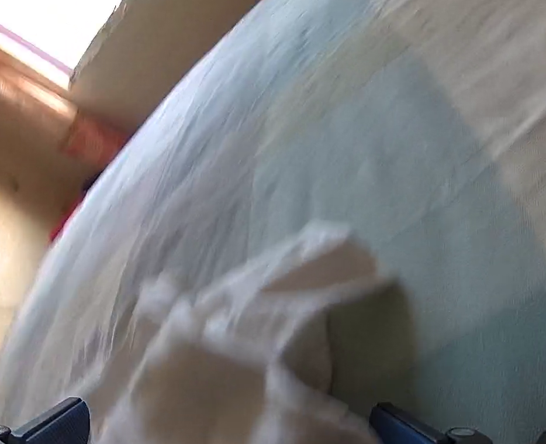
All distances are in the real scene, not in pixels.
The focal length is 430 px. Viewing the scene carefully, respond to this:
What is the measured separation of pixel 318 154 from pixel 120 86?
2442mm

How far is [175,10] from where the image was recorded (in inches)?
84.54

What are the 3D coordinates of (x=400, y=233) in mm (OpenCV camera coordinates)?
(59, 4, 197)

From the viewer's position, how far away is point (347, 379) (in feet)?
0.52

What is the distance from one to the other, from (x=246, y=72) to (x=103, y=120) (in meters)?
2.22

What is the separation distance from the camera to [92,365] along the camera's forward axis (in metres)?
0.42

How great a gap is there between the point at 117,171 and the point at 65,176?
1.89 meters

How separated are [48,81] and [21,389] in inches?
92.63

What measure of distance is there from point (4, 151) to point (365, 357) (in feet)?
10.07

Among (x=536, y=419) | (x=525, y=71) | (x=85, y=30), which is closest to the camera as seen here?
(x=536, y=419)

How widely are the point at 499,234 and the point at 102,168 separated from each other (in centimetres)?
275.9

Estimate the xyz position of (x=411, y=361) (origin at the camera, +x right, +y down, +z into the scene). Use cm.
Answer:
(5.2, 4.9, 14.9)

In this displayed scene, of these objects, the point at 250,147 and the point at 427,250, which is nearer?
the point at 427,250

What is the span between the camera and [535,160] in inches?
6.17

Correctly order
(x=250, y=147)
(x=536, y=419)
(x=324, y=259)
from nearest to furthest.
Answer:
(x=536, y=419), (x=324, y=259), (x=250, y=147)

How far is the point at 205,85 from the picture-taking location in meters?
0.87

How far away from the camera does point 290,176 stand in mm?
317

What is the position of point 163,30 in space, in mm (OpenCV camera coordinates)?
(-571, -1084, 2217)

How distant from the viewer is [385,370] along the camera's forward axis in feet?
0.51

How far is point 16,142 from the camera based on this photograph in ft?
8.46

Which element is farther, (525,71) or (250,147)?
(250,147)

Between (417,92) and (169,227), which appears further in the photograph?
(169,227)

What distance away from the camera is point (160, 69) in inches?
92.28
